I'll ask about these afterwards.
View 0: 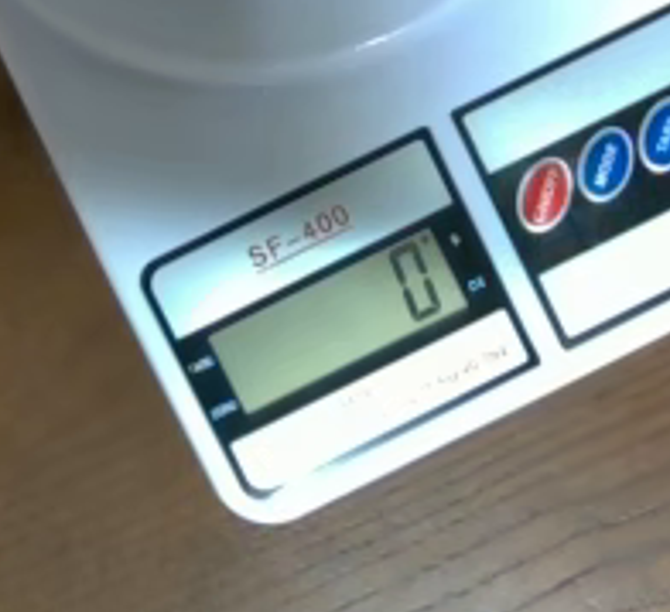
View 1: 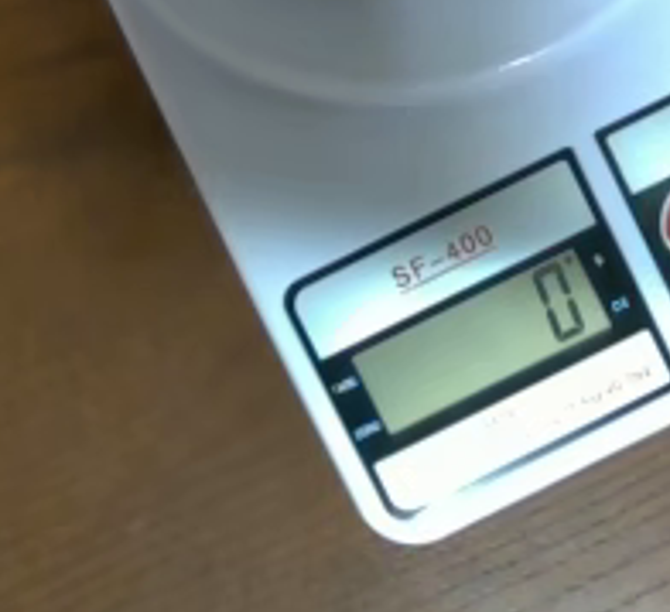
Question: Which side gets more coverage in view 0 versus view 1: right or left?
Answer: Right

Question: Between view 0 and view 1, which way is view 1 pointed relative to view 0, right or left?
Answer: Left

